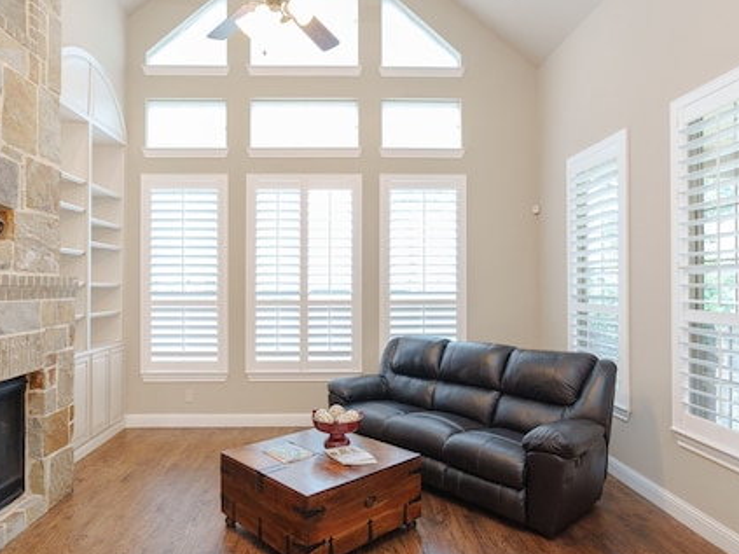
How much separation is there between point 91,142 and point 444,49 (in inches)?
141

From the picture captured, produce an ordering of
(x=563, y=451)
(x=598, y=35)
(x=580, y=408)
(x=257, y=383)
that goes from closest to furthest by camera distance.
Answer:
(x=563, y=451), (x=580, y=408), (x=598, y=35), (x=257, y=383)

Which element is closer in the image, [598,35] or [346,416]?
[346,416]

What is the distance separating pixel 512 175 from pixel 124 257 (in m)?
4.03

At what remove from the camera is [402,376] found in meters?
4.44

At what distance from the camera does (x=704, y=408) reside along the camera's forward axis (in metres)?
2.99

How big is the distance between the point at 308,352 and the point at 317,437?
1.83 m

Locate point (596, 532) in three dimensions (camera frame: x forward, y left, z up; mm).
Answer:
(3023, -1318, -1493)

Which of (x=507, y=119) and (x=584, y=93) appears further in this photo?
(x=507, y=119)

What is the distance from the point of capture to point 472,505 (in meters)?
3.33

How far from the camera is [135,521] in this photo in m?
2.99

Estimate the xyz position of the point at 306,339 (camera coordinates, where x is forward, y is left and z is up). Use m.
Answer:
(5.03, 0.65, -0.64)

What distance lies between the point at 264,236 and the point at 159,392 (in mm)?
1885

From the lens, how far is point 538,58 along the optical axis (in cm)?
514

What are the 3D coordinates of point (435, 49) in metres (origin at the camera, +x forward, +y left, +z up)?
(5.26, -0.68, 2.37)

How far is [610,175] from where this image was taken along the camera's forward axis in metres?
3.96

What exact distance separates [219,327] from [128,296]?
3.15 ft

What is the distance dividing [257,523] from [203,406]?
251 centimetres

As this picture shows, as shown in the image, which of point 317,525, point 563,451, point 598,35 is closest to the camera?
point 317,525

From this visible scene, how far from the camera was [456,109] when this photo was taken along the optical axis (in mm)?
5289

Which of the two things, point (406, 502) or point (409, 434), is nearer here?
point (406, 502)

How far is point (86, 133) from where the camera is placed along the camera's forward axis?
13.4 feet

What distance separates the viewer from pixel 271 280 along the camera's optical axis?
4986 millimetres
